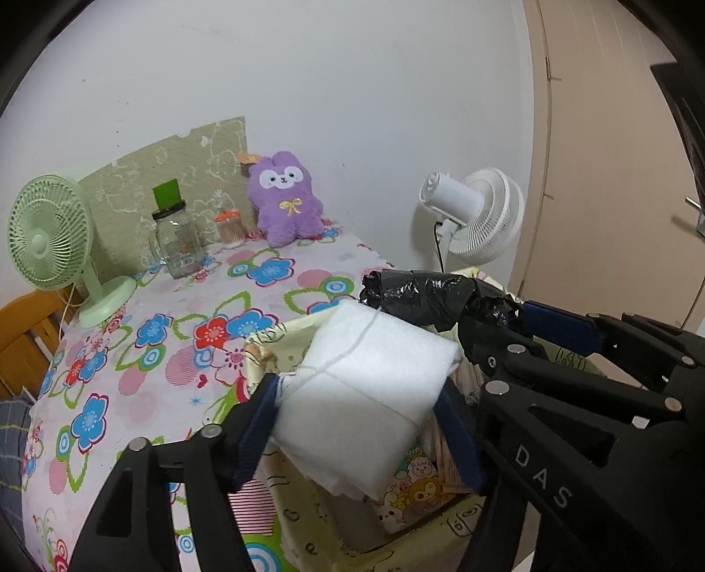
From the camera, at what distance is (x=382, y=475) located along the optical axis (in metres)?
0.079

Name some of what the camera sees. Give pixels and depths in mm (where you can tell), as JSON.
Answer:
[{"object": "purple plush bunny", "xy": [284, 198], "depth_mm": 484}, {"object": "green desk fan", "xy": [53, 238]}, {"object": "floral cloth", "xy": [146, 352], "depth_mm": 292}, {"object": "small toothpick jar", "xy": [229, 227], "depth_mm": 503}, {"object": "pale yellow cartoon-print fabric basket", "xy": [282, 335], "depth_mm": 168}, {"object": "green lid", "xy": [167, 194], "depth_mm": 368}]

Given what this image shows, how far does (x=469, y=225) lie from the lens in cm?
65.0

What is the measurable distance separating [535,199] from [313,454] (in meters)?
1.205

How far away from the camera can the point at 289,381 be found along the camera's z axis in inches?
3.82

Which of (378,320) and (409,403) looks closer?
(409,403)

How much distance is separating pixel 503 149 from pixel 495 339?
1.026m

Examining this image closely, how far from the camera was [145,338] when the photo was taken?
0.316 metres

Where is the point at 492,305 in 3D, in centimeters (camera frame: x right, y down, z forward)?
(7.0, -0.1, 12.6)

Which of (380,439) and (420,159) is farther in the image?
(420,159)

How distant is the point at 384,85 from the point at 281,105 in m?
0.275

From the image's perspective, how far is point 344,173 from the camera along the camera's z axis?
63.0 cm

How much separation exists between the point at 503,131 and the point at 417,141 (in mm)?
411

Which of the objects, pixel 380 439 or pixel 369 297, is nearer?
pixel 380 439

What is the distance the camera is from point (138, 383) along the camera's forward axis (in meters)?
0.250

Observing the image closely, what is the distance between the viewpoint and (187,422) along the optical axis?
0.214 metres

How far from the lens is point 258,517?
15.0 centimetres

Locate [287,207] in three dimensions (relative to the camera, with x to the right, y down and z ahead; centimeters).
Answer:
(-13.0, -19.2, 48.7)
